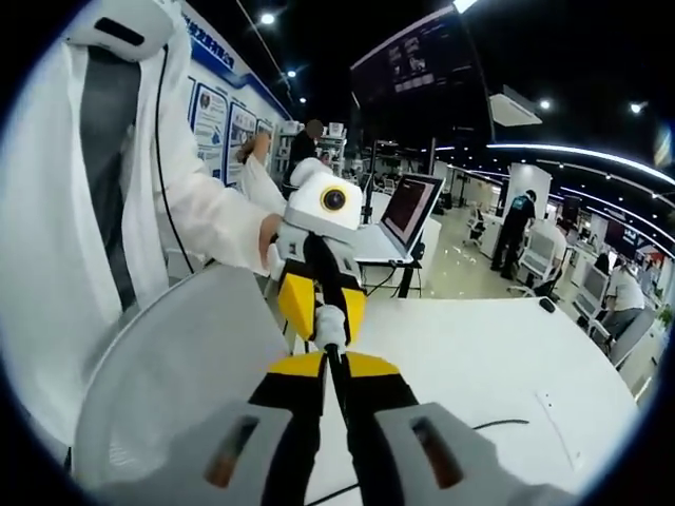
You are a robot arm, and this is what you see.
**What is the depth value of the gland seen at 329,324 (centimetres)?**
13.6 cm

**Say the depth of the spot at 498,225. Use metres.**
3.141 m

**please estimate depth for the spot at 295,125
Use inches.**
150.7 in

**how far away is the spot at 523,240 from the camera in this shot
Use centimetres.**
254.0 cm

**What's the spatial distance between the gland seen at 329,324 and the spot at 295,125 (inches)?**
180.3 in

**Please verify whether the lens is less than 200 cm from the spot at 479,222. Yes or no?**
No

